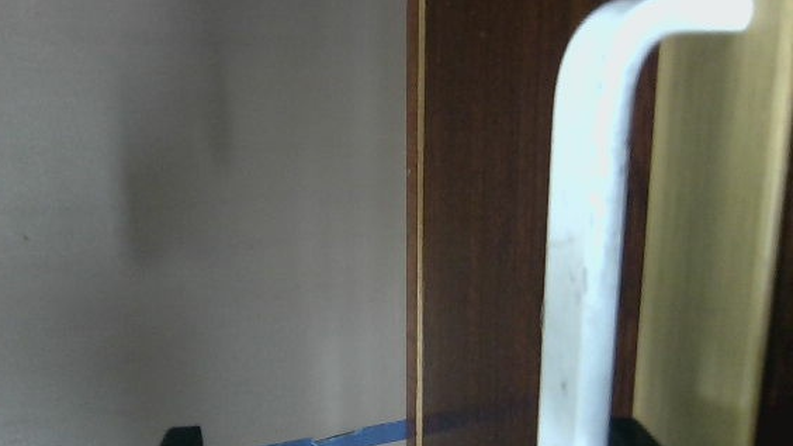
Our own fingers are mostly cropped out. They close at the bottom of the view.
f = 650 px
Query: How far up or down in the gripper frame must the TCP shift to be aligned with the handle at column 582, row 286 in millimeters? A rough figure will do. Just the number. Positive means down.
Result: -47
Query: Where is the handle at column 582, row 286 left-right relative to the gripper fingers, and how far in millimeters? A rough figure will do. Just the number. Positive means right.
Result: +31
